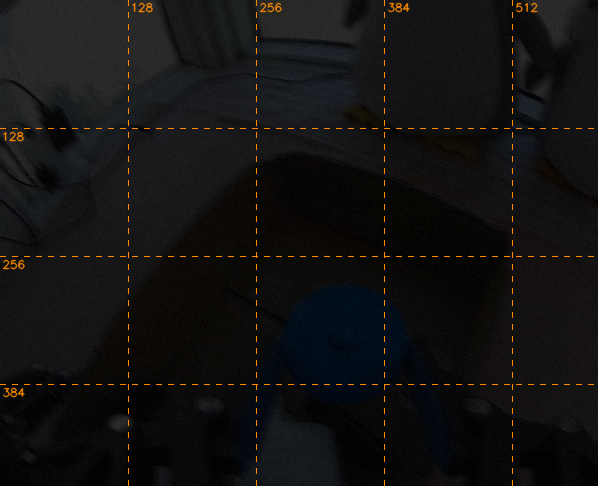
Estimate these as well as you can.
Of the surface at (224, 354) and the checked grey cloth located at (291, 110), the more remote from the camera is the checked grey cloth located at (291, 110).
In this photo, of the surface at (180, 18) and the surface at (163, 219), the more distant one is the surface at (180, 18).
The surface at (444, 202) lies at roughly 6.1 inches from the camera.
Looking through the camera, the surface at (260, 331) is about 7.8 inches away.
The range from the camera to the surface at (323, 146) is 11.9 inches.
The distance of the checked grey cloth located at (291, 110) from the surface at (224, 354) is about 11.5 inches.
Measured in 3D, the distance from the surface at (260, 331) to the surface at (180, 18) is 22.0 inches.
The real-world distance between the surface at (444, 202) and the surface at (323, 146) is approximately 6.8 inches.
